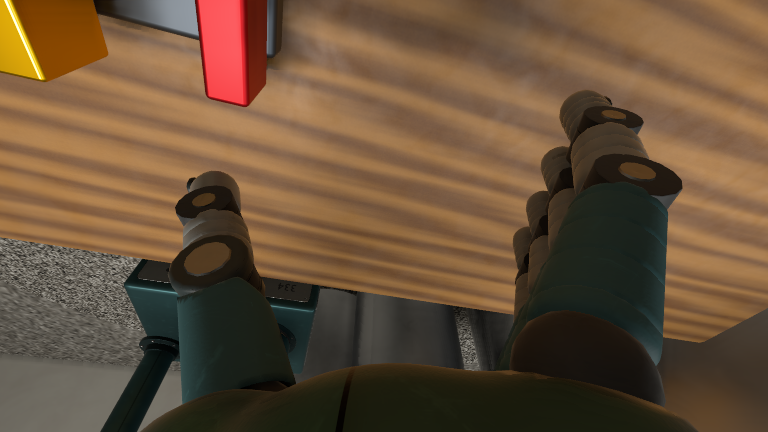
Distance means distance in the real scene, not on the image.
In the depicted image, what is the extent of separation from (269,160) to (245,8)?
0.553ft

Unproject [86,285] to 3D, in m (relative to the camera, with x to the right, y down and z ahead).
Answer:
(-1.733, 0.405, 1.842)

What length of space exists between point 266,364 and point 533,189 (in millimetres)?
358

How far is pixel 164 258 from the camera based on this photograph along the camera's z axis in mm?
442

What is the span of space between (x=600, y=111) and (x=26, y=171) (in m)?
0.523

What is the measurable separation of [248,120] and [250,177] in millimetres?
69

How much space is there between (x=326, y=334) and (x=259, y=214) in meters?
1.134

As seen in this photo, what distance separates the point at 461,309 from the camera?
79.18 inches

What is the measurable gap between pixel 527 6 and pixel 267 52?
0.677 ft

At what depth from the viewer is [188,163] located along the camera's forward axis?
341mm

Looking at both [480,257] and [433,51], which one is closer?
[433,51]

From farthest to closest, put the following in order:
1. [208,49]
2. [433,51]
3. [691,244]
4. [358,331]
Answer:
[358,331]
[691,244]
[433,51]
[208,49]

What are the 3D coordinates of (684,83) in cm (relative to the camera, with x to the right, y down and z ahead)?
(27.2, -12.0, 28.6)

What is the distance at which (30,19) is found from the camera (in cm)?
17.3

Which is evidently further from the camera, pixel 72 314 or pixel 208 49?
pixel 72 314

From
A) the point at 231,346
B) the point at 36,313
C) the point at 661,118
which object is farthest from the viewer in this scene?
the point at 36,313

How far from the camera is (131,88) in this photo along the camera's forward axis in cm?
28.8

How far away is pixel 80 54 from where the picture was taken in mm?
207

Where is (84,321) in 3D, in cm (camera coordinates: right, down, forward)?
(-199.0, 70.1, 210.1)

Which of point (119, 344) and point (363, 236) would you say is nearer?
point (363, 236)

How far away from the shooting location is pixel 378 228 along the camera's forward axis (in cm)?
40.5

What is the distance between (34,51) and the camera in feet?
0.585

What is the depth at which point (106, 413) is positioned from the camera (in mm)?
2300
